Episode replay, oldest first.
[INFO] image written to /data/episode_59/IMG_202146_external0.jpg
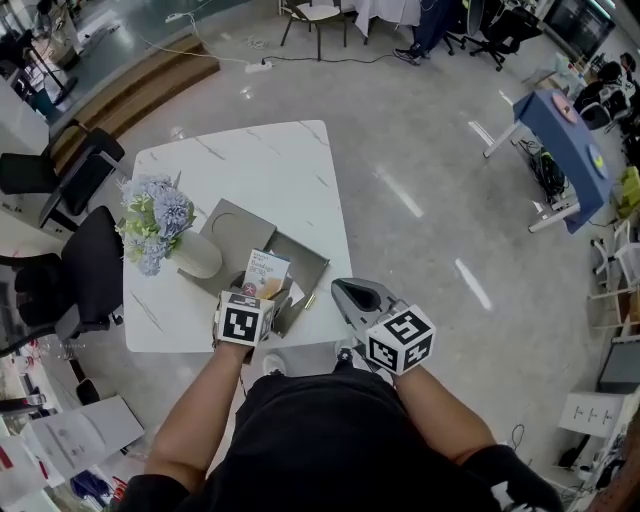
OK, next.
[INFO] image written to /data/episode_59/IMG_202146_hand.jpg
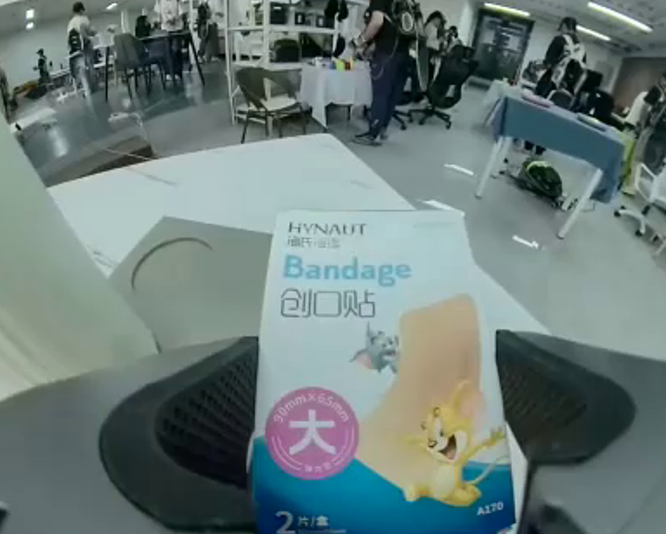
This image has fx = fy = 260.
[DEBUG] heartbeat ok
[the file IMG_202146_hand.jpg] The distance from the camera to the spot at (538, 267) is 1.29 meters.
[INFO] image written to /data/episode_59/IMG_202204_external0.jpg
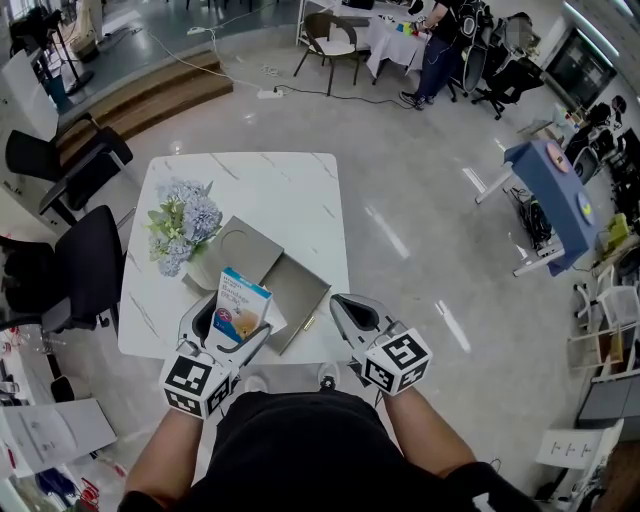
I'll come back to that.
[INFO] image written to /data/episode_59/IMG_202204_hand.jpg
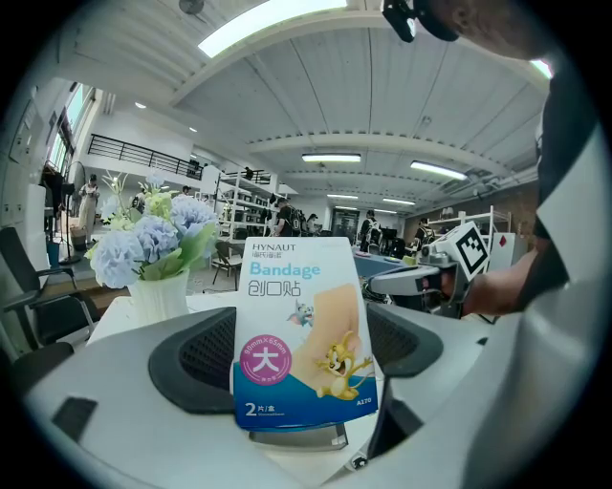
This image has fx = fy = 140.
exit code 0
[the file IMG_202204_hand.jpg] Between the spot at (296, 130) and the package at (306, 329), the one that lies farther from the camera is the spot at (296, 130).
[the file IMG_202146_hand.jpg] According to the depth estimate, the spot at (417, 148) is 2.37 meters from the camera.
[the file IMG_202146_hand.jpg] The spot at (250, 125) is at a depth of 2.51 meters.
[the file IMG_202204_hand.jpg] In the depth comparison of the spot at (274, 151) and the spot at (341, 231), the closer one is the spot at (274, 151).
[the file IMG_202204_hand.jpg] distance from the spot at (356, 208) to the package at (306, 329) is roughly 5.45 meters
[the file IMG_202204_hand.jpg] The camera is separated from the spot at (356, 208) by 5.05 meters.
